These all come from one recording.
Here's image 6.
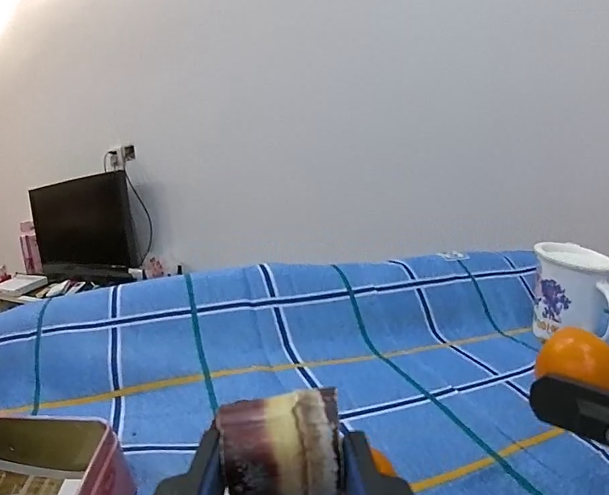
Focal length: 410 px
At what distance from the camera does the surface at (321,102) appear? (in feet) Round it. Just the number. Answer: 5
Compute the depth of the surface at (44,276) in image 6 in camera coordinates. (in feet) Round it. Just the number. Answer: 6
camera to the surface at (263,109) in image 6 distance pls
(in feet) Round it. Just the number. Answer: 5
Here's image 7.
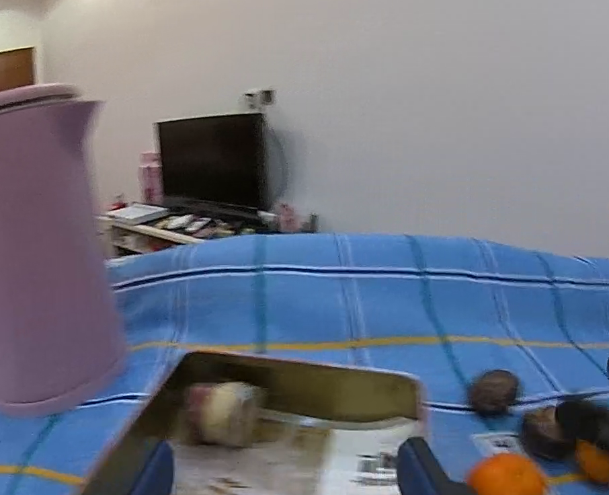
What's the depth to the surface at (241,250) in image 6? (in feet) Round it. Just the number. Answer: 5
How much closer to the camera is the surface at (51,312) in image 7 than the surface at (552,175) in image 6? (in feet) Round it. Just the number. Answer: 3
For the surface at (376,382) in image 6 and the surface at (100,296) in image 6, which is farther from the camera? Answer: surface at (100,296) in image 6
